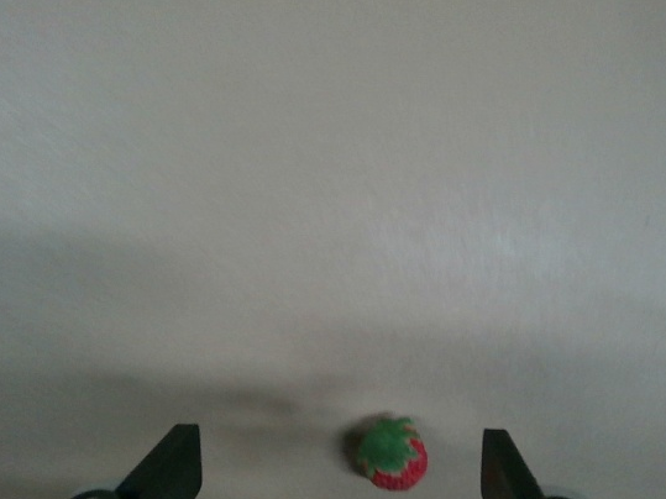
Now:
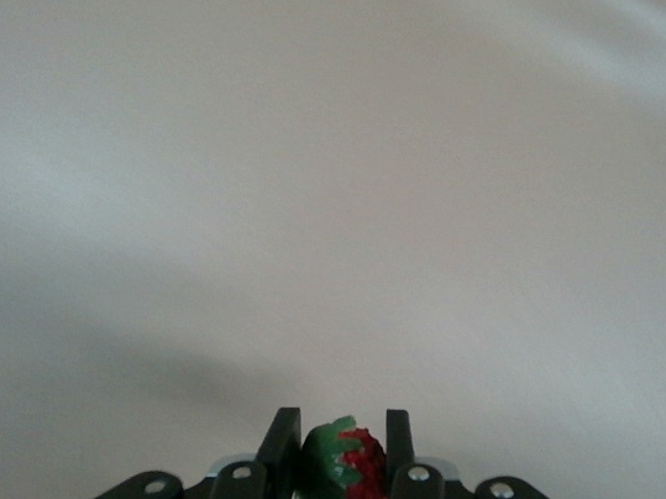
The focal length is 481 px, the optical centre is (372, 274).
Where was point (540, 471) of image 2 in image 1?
[423, 225]
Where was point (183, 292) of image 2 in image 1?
out of view
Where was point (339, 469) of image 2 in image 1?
moved
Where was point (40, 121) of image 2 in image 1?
out of view
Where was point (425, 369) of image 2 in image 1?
[267, 115]
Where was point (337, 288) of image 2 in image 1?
[130, 14]
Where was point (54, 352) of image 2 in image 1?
out of view
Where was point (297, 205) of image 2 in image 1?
out of view
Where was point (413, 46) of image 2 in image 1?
out of view
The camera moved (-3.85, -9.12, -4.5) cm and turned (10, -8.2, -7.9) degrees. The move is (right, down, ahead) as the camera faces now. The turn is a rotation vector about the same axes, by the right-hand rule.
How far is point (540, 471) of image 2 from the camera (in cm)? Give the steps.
In image 1: (423, 225)
Lens distortion: small
Corrected for the turn = (423, 225) rotated by (-10, 8.2, 7.9) degrees = (495, 321)
Disparity in y = 321 - 471 = -150 px
Pixels from centre = 321 - 274 = 47 px
Depth = (focal length * move down - pixels from centre * move ahead) / disparity = (481 * (-9.12) - 47 * (-4.5)) / (-150) = (-4386.72 - (-211.5)) / (-150) = -4175.22 / (-150) = 27.8 cm
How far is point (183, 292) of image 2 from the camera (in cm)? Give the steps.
In image 1: out of view, so can't triangulate
Depth by eye ≈ 26.6 cm
